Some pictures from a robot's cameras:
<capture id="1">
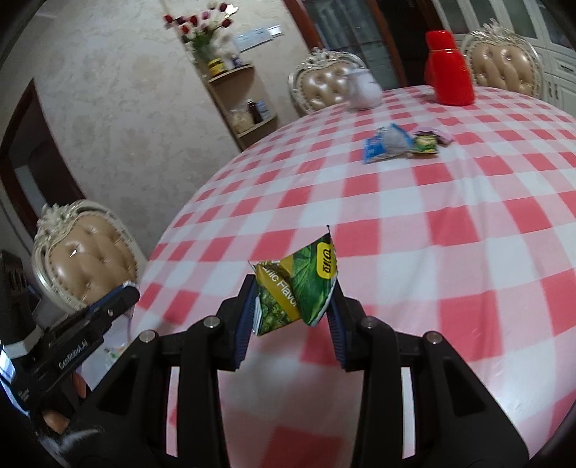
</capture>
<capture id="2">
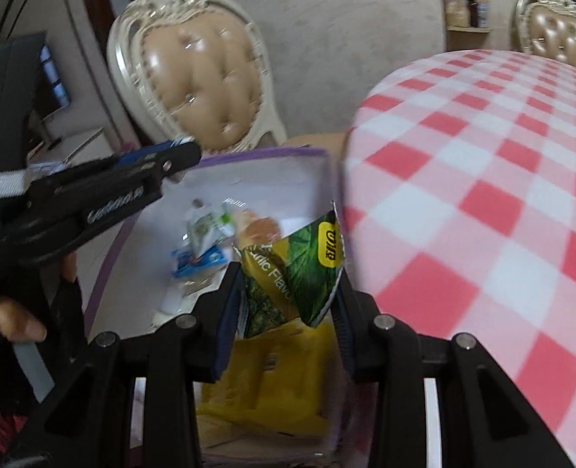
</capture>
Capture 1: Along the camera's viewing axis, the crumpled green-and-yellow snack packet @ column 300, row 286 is 4.2 inches out.
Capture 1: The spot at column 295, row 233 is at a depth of 11.4 inches.
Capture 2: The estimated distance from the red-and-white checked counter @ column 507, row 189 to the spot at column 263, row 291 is 9.4 inches.
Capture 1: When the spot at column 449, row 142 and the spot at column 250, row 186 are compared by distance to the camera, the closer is the spot at column 449, row 142.
